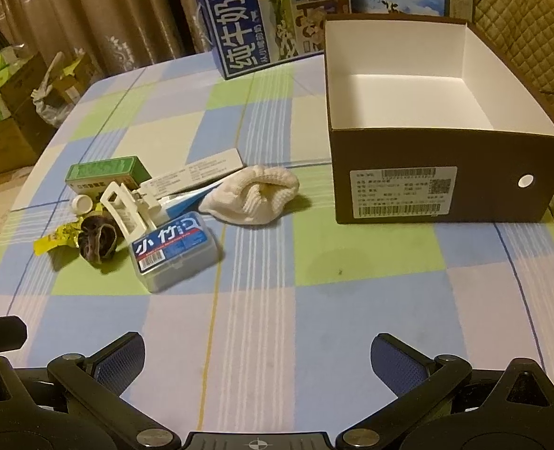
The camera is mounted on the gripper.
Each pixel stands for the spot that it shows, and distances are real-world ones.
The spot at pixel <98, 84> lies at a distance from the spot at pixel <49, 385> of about 90.9 centimeters.
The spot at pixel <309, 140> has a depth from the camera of 47.2 centimeters.
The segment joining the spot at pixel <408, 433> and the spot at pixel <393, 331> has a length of 23.9 centimeters.
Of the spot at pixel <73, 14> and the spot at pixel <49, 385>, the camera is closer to the spot at pixel <49, 385>.
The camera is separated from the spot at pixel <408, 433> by 5.8 centimeters.
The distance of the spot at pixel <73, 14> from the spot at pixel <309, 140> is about 167.5 centimeters.
